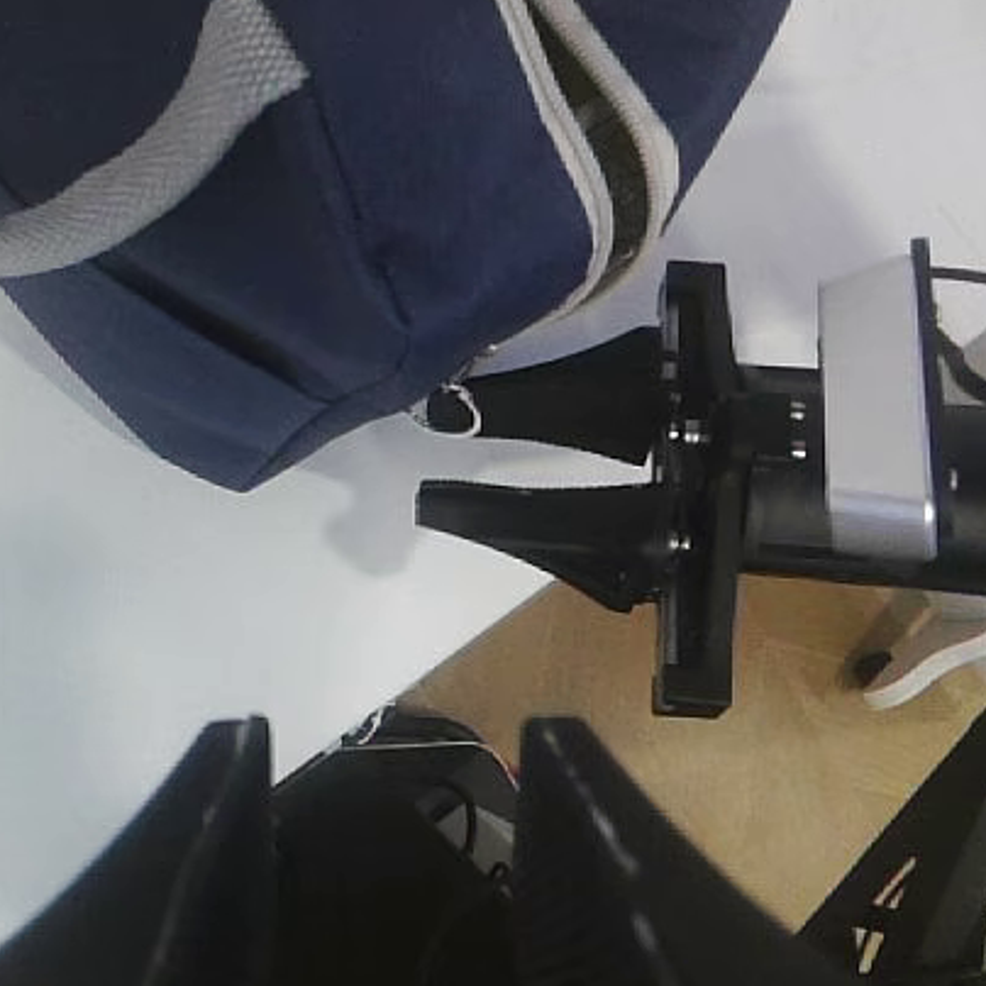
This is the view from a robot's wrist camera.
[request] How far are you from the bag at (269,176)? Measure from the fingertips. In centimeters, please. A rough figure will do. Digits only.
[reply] 16
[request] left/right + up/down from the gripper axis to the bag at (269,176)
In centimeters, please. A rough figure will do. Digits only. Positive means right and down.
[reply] [-2, -5]
